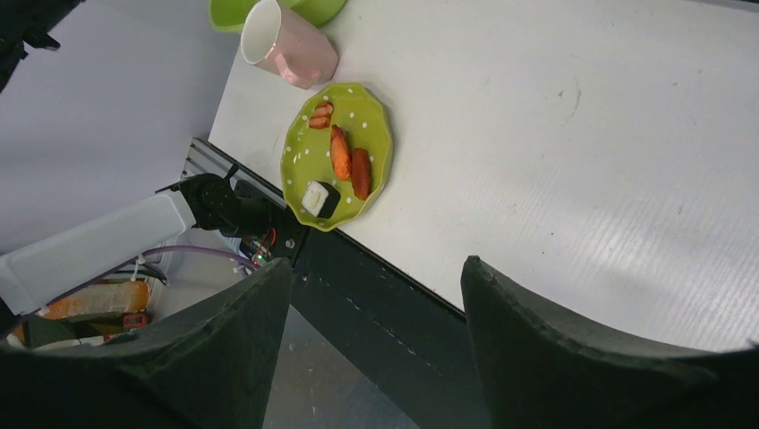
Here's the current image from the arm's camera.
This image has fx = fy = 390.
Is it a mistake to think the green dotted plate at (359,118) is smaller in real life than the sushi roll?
yes
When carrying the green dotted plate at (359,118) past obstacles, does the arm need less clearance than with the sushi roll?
no
